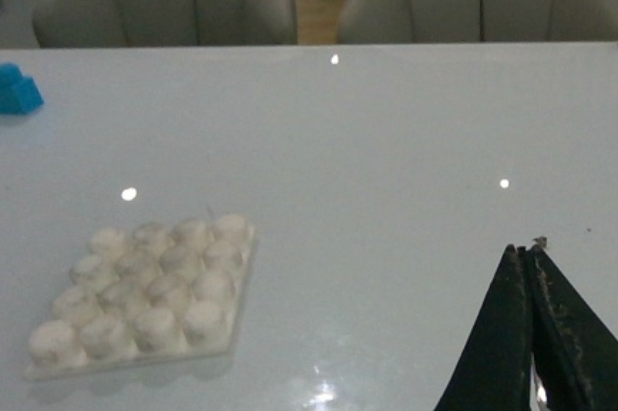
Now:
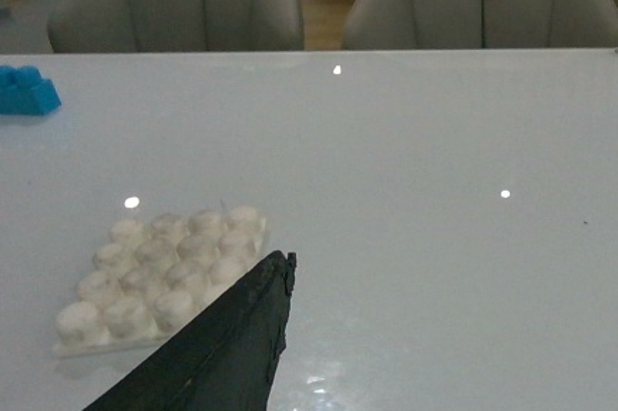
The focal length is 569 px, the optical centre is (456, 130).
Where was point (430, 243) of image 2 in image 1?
[426, 252]
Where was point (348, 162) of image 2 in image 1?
[341, 164]
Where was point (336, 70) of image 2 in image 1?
[330, 65]
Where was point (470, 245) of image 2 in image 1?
[468, 254]
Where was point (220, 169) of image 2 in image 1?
[207, 173]
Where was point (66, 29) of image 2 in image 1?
[51, 23]
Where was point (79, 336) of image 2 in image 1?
[52, 358]
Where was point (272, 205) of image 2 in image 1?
[261, 211]
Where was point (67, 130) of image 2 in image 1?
[50, 130]
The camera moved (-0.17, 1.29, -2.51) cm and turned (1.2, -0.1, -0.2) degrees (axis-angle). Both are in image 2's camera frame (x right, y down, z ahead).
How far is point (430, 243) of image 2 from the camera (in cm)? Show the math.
In image 1: (426, 252)
Lens distortion: small
Corrected for the turn = (426, 252) rotated by (-1.2, 0.1, 0.2) degrees = (426, 264)
Disparity in y = 264 - 243 = 21 px
Pixels from centre = 264 - 130 = 134 px
Depth = (focal length * move down - pixels from centre * move ahead) / disparity = (569 * 1.29 - 134 * (-2.51)) / 21 = (734.01 - (-336.34)) / 21 = 1070.35 / 21 = 51.0 cm
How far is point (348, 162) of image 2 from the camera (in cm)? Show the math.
In image 1: (341, 164)
Lens distortion: small
Corrected for the turn = (341, 164) rotated by (-1.2, 0.1, 0.2) degrees = (342, 176)
Disparity in y = 176 - 162 = 14 px
Pixels from centre = 176 - 130 = 46 px
Depth = (focal length * move down - pixels from centre * move ahead) / disparity = (569 * 1.29 - 46 * (-2.51)) / 14 = (734.01 - (-115.46)) / 14 = 849.47 / 14 = 60.7 cm
